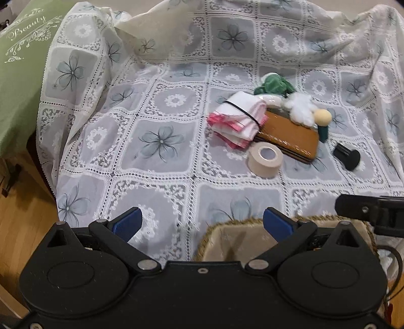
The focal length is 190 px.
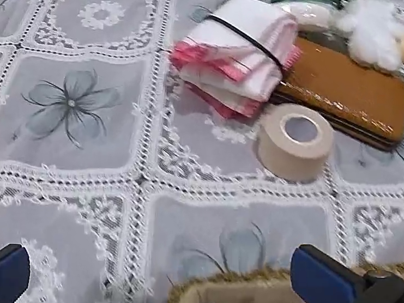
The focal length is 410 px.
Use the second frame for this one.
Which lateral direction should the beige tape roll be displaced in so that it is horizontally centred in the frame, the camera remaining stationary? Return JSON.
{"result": "left"}
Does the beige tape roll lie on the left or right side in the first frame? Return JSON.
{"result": "right"}
